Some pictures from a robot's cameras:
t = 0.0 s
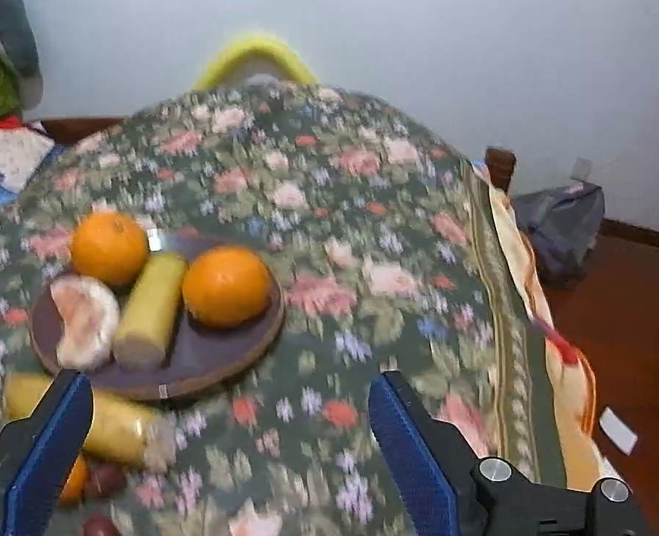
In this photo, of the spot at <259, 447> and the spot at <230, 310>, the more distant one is the spot at <230, 310>.
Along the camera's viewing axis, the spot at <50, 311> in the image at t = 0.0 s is 29.6cm out.
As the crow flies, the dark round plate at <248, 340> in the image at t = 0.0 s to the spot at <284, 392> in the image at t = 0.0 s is 4.4cm.
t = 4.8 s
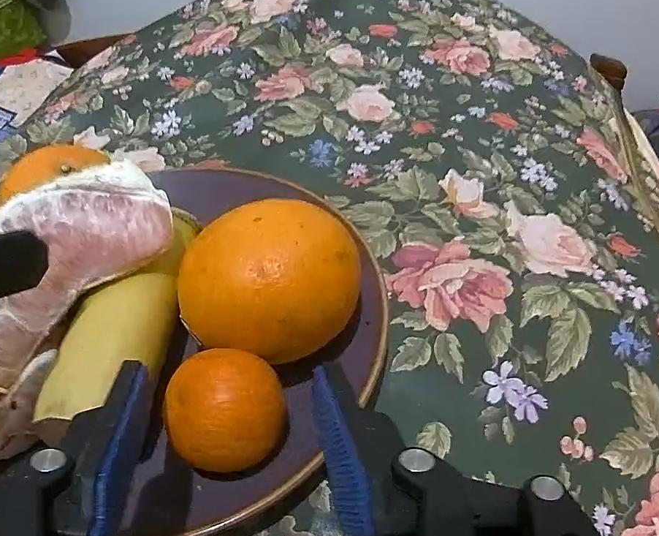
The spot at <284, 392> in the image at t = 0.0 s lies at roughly 28.5cm from the camera.
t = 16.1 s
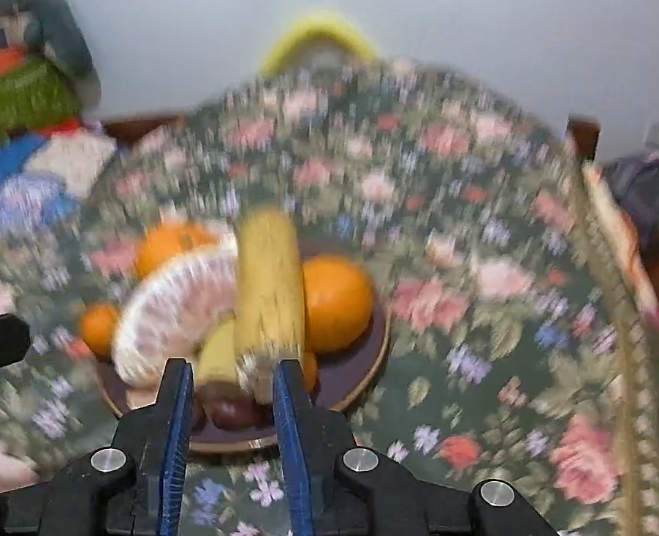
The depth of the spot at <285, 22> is 129.8cm.
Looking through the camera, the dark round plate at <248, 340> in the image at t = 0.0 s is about 30.1cm away.
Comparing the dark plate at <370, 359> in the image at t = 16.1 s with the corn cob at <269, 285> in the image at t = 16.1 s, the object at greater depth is the dark plate.
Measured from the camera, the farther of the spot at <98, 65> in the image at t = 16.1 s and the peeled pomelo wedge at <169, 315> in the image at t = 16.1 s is the spot at <98, 65> in the image at t = 16.1 s.
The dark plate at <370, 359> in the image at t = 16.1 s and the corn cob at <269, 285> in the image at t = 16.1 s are 7.7cm apart.
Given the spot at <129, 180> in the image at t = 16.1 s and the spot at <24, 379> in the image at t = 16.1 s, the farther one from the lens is the spot at <129, 180> in the image at t = 16.1 s.
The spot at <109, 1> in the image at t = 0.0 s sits 123.3cm from the camera.
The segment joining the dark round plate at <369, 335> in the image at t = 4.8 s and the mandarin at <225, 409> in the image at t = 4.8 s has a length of 5.9cm.
